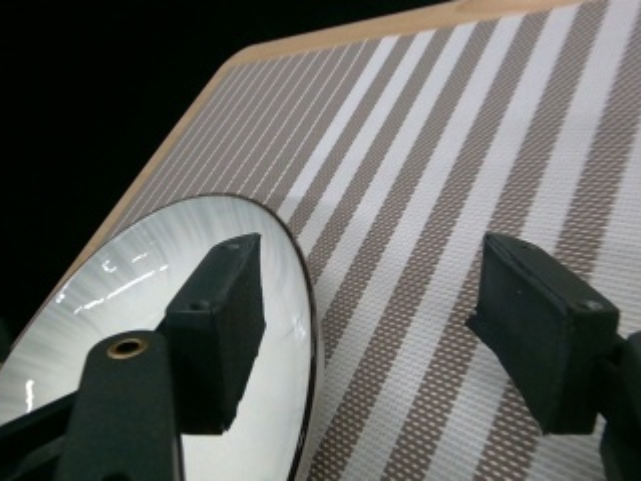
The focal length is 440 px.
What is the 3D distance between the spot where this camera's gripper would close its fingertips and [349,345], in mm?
46

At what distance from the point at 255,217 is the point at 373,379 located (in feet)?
0.24

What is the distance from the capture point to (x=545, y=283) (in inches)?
2.94

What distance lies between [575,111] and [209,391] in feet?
0.49

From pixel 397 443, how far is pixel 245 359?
0.06 meters

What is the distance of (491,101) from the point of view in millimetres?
174

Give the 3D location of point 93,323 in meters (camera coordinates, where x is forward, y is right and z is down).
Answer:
(0.213, -0.110, 0.040)

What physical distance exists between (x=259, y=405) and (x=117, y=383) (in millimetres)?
100

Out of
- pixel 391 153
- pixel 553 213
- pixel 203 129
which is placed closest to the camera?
pixel 553 213

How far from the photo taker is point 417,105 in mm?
198

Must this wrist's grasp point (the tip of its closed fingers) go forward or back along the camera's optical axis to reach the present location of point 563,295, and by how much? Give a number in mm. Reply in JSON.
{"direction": "back", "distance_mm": 41}

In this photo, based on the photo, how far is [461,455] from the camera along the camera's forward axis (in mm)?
111

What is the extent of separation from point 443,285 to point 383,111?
10.3 cm

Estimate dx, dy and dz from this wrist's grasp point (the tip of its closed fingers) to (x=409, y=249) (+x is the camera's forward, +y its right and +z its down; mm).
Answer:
(44, 19, -3)

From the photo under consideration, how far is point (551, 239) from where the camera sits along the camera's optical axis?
0.425 feet

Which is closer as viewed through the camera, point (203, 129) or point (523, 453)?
point (523, 453)

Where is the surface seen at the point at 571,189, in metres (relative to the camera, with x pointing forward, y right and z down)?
(0.135, 0.080, -0.016)

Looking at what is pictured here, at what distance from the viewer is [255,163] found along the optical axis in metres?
0.25

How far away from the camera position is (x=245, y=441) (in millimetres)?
150

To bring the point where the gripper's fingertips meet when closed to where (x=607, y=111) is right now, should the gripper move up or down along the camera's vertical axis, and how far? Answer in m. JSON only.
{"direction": "up", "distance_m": 0.050}

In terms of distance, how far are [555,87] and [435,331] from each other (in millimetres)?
104

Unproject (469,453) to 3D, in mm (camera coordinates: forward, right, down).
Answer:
(111, 39, 55)

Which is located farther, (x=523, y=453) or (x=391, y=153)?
(x=391, y=153)

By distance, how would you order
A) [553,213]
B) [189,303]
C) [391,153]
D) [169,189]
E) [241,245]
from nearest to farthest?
[189,303] < [241,245] < [553,213] < [391,153] < [169,189]

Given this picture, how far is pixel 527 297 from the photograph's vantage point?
7.9 cm

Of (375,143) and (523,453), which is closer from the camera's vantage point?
(523,453)

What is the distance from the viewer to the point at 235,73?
13.25 inches
